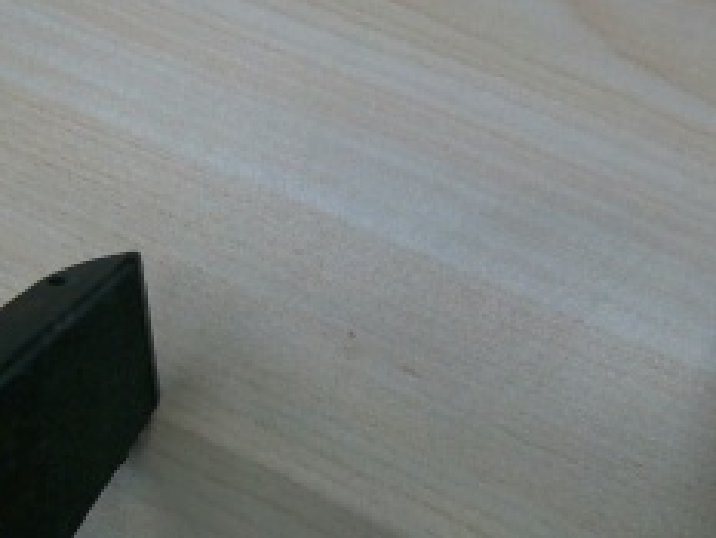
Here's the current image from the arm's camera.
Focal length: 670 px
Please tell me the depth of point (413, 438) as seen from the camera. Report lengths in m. around 0.126 meters
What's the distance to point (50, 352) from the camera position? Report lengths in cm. around 7.2 centimeters
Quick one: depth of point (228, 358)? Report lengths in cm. around 13.5 centimeters
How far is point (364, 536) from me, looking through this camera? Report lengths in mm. around 121 millimeters
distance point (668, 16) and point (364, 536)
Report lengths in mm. around 141 millimeters
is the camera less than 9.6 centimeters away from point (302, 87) no
